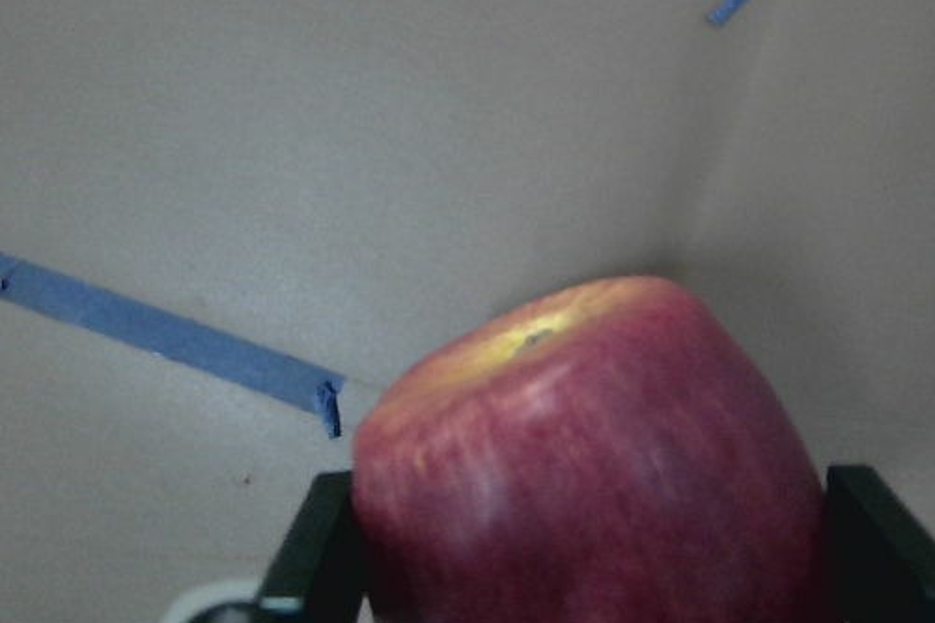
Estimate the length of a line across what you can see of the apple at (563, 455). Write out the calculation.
Real size ≈ 7.4 cm
Endpoints: (353, 455), (805, 455)
Size in pixels = 805 − 353 = 452 px
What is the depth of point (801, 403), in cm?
17.9
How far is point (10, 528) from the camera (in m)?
0.200
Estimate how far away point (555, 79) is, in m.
0.182
